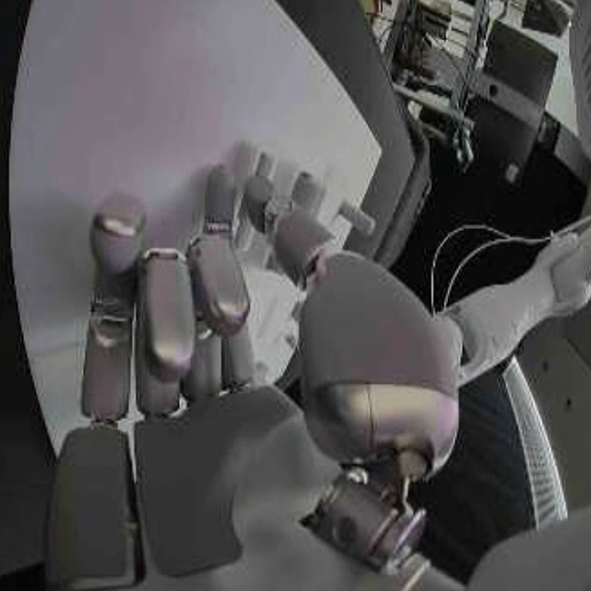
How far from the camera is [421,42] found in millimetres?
842

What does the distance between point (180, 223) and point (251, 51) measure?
0.081 meters

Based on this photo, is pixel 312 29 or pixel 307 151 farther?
pixel 307 151

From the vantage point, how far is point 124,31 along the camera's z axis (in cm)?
4.9

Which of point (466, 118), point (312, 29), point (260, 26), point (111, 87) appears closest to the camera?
point (111, 87)

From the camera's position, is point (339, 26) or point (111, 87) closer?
point (111, 87)

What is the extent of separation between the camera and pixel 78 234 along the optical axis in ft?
0.243

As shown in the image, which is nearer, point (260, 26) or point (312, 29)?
point (260, 26)

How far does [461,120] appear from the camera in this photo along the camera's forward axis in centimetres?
79.0

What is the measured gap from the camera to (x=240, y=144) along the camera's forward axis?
12.0 cm

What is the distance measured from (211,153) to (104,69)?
0.062 m

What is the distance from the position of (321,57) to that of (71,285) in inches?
7.34

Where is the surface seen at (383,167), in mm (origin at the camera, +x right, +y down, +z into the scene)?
(151, -163, 371)

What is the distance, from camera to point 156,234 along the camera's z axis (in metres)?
0.107

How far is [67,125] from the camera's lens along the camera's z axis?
0.168 feet

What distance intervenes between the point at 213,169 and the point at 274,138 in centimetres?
4.7

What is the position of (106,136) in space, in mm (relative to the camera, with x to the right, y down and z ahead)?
(-71, -47, 65)

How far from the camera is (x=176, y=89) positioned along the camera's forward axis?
77mm

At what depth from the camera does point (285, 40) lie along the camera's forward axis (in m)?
0.104

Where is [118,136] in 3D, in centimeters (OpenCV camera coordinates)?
(-6.8, -4.8, 6.9)

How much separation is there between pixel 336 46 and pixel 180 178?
13.8cm

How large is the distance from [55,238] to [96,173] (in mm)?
29

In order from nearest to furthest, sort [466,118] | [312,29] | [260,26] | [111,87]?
[111,87]
[260,26]
[312,29]
[466,118]
